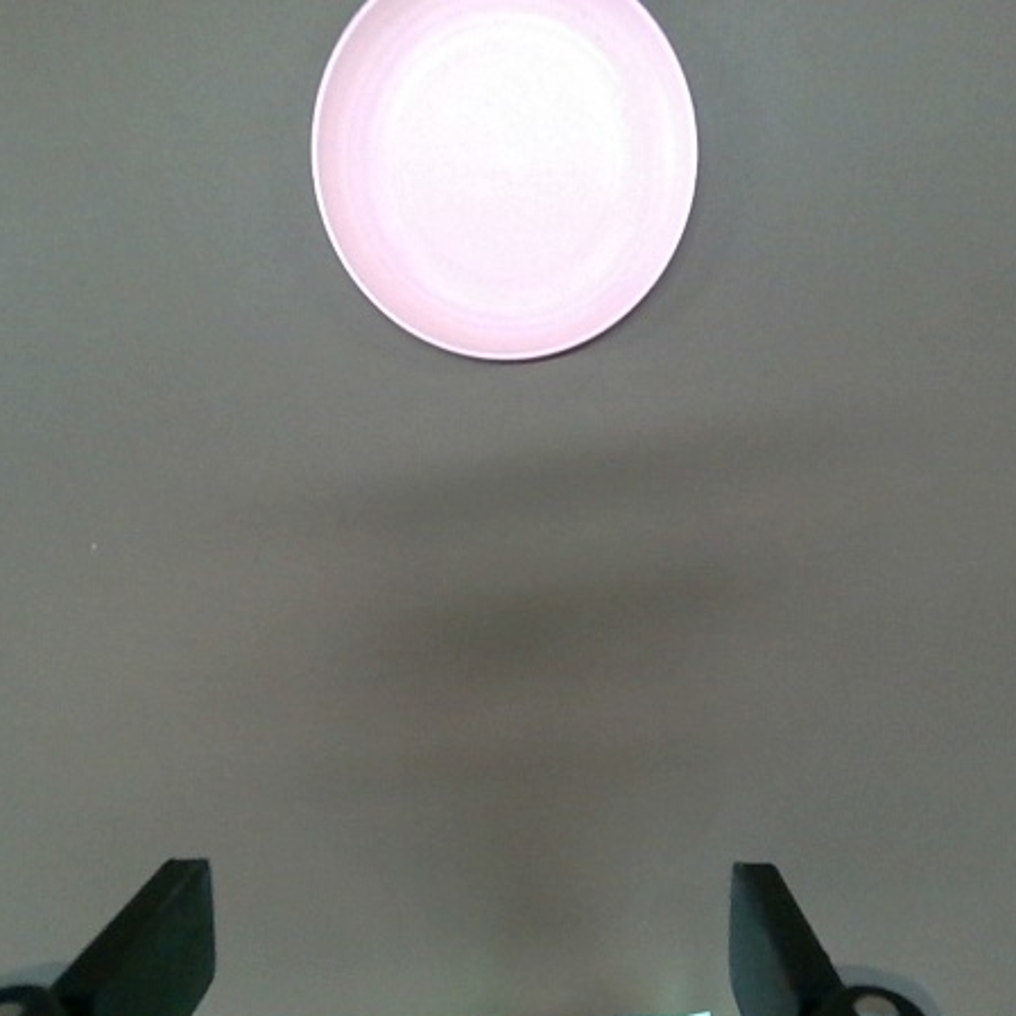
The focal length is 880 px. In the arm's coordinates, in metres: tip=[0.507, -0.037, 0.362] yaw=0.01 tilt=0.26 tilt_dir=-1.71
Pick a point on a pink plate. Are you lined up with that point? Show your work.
Pink plate: at (505, 143)
Spot straight below the gripper: (533, 443)
Error right in the picture ≈ -0.010 m
Error up in the picture ≈ 0.161 m
Picture right, in the arm's axes = (cos(yaw), sin(yaw)) = (cos(0.01), sin(0.01)) = (1.000, 0.010)
Picture up, in the arm's axes = (-sin(yaw), cos(yaw)) = (-0.010, 1.000)
Move = error right · picture right + error up · picture up = -0.010 · (1.000, 0.010) + 0.161 · (-0.010, 1.000) = (-0.012, 0.161) m
Goal = tip + move = (0.507, -0.037) + (-0.012, 0.161) = (0.495, 0.124) m
Distance to move = √((-0.012)² + 0.161²) = 0.161 m
Lined up (within 0.02 m)? 0.161 ≥ 0.02, so no
